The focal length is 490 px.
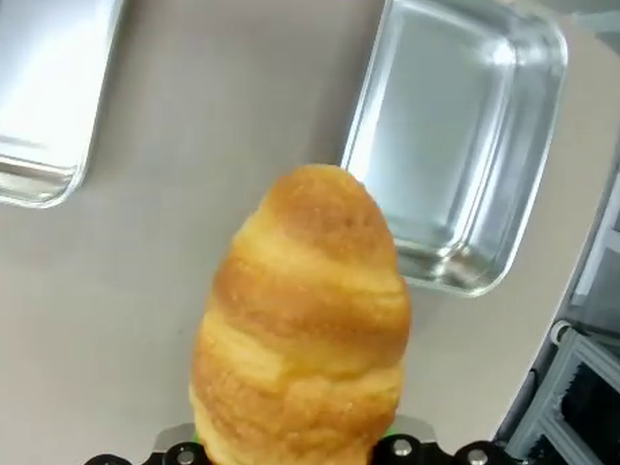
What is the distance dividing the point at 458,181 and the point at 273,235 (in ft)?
0.874

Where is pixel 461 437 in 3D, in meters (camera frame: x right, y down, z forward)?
(0.141, 0.183, 0.404)

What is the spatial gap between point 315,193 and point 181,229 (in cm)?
23.1

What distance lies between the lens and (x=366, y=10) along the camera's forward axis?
0.293 m

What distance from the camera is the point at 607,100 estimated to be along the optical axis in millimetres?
339

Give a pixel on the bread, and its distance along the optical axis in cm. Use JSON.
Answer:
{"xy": [299, 348], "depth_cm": 9.2}

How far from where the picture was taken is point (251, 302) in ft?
0.313

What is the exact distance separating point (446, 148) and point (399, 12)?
0.319 feet

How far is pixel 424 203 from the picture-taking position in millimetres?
336

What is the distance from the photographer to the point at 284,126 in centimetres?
30.6

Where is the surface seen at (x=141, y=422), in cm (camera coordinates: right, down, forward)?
(-13.2, 14.9, 34.9)

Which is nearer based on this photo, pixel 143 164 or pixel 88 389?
pixel 143 164

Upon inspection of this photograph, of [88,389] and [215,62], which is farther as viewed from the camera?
[88,389]

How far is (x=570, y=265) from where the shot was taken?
37.3 cm

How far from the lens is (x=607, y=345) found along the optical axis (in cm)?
143.6

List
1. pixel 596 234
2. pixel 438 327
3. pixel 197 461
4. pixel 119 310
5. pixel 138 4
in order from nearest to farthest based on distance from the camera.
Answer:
pixel 197 461, pixel 138 4, pixel 119 310, pixel 438 327, pixel 596 234

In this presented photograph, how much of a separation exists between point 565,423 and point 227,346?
66.45 inches

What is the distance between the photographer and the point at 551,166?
348mm

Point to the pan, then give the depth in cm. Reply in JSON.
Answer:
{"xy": [450, 125], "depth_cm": 32.4}
